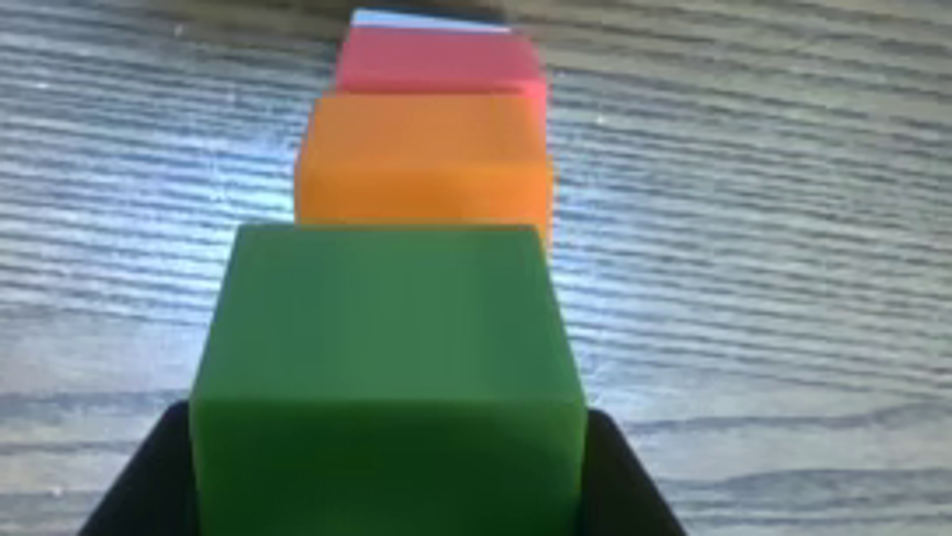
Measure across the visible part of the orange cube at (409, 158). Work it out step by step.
Actual span ≈ 2.7 cm
Edges: (304, 151), (552, 169)
Apparent span = √((552 - 304)² + (169 - 151)²) = 249 px
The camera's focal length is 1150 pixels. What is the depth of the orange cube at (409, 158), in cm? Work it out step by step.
Depth = focal length · actual span / apparent span = 1150 · 2.7 / 249 = 12.5 cm
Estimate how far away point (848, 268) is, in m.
0.20
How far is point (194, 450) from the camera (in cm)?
9.0
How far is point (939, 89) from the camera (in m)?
0.19
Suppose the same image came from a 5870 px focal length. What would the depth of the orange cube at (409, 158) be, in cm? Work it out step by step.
Depth = focal length · actual span / apparent span = 5870 · 2.7 / 249 = 63.7 cm
